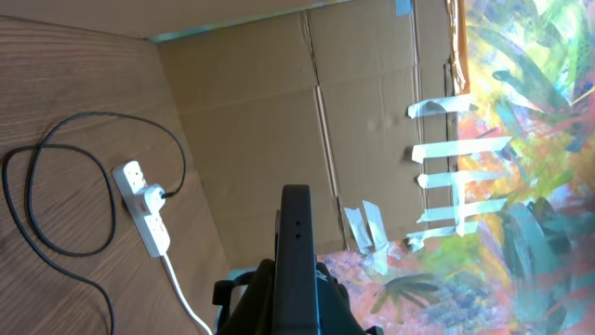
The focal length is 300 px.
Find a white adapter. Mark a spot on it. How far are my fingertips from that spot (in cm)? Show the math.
Where the fingertips would meet: at (295, 275), depth ≈ 9.5 cm
White adapter: at (143, 199), depth ≈ 57.7 cm
Forward = object depth - fingertip depth = 57.7 - 9.5 = 48.2 cm
Right of the fingertips ≈ -29.6 cm
Down from the fingertips ≈ 2.7 cm
Straight-line distance = √(forward² + right² + down²) = √(48.2² + (-29.6)² + 2.7²) = 56.6 cm
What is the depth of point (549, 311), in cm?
121.2
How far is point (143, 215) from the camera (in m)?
0.582
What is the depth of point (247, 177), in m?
1.013
